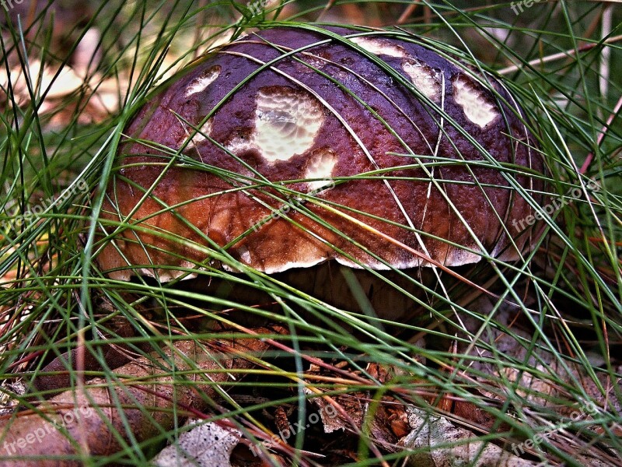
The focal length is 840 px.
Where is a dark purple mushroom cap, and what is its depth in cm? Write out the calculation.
Position in the image: (328, 145)
Edges: (117, 173), (533, 149)
Size in pixels = √((533 - 117)² + (173 - 149)²) = 417 px
True size ≈ 12.0 cm
Depth = focal length · true size / size in pixels = 840 · 12.0 / 417 = 24.2 cm
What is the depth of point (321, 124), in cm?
24.0
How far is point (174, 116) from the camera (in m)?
0.251
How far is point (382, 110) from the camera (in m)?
0.242
